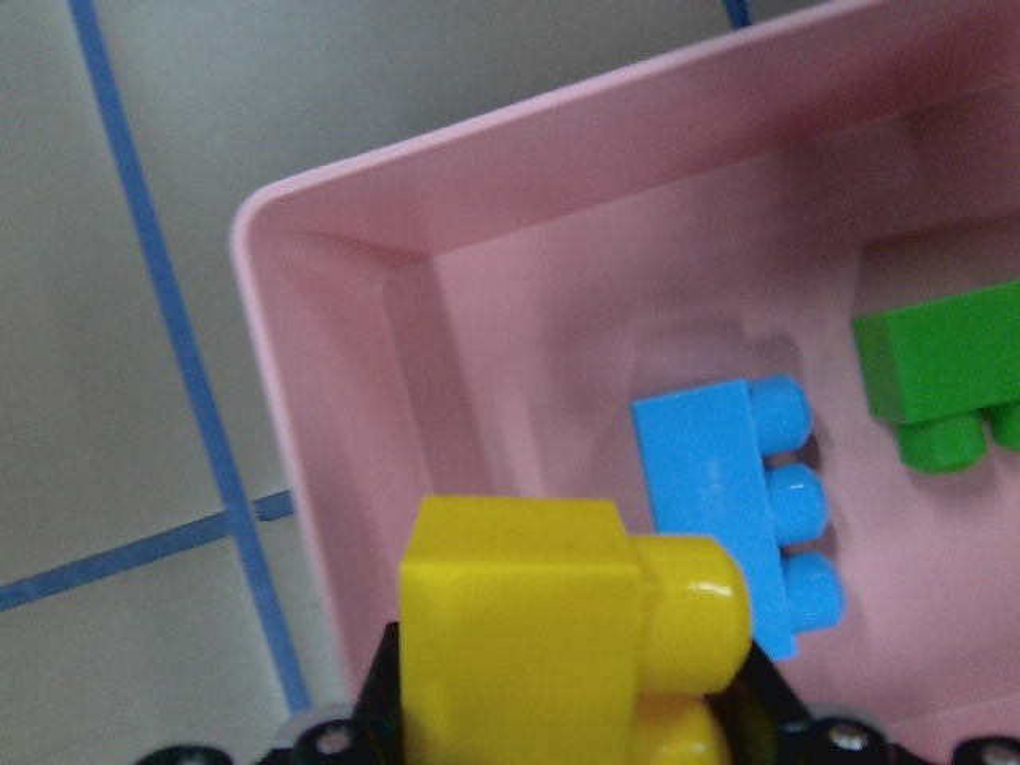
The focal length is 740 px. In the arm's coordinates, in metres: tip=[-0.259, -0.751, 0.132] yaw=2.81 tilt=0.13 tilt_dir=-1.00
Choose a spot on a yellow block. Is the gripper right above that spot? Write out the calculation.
Yellow block: at (544, 617)
Going straight down, the gripper lands at: (571, 649)
Error right in the image: about -0.004 m
Error up in the image: about 0.017 m
Image right, in the arm's axes = (cos(yaw), sin(yaw)) = (cos(2.81), sin(2.81)) = (-0.946, 0.326)
Image up, in the arm's axes = (-sin(yaw), cos(yaw)) = (-0.326, -0.946)
Move = error right * image right + error up * image up = -0.004 * (-0.946, 0.326) + 0.017 * (-0.326, -0.946) = (-0.002, -0.017) m
Goal = tip + move = (-0.259, -0.751) + (-0.002, -0.017) = (-0.261, -0.768) m
Length of the move = sqrt((-0.002)^2 + (-0.017)^2) = 0.017 m
Lined up (within 0.02 m)? 0.017 < 0.02, so yes
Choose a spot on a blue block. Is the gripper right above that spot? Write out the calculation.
Blue block: at (706, 439)
Going straight down, the gripper lands at: (571, 649)
Error right in the image: about 0.044 m
Error up in the image: about 0.036 m
Image right, in the arm's axes = (cos(yaw), sin(yaw)) = (cos(2.81), sin(2.81)) = (-0.946, 0.326)
Image up, in the arm's axes = (-sin(yaw), cos(yaw)) = (-0.326, -0.946)
Move = error right * image right + error up * image up = 0.044 * (-0.946, 0.326) + 0.036 * (-0.326, -0.946) = (-0.053, -0.020) m
Goal = tip + move = (-0.259, -0.751) + (-0.053, -0.020) = (-0.312, -0.771) m
Length of the move = sqrt((-0.053)^2 + (-0.020)^2) = 0.057 m
Lined up (within 0.02 m)? 0.057 >= 0.02, so no
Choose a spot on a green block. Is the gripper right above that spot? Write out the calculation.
Green block: at (941, 359)
Going straight down, the gripper lands at: (571, 649)
Error right in the image: about 0.118 m
Error up in the image: about 0.063 m
Image right, in the arm's axes = (cos(yaw), sin(yaw)) = (cos(2.81), sin(2.81)) = (-0.946, 0.326)
Image up, in the arm's axes = (-sin(yaw), cos(yaw)) = (-0.326, -0.946)
Move = error right * image right + error up * image up = 0.118 * (-0.946, 0.326) + 0.063 * (-0.326, -0.946) = (-0.132, -0.021) m
Goal = tip + move = (-0.259, -0.751) + (-0.132, -0.021) = (-0.391, -0.772) m
Length of the move = sqrt((-0.132)^2 + (-0.021)^2) = 0.134 m
Lined up (within 0.02 m)? 0.134 >= 0.02, so no
